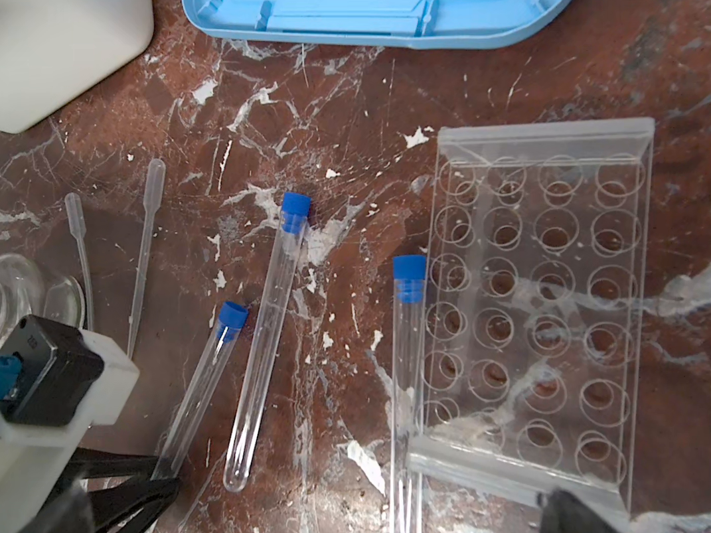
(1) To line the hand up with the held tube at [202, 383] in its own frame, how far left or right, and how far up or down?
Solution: left by 6.4 centimetres / down by 10.7 centimetres
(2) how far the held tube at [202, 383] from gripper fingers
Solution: about 20.0 centimetres
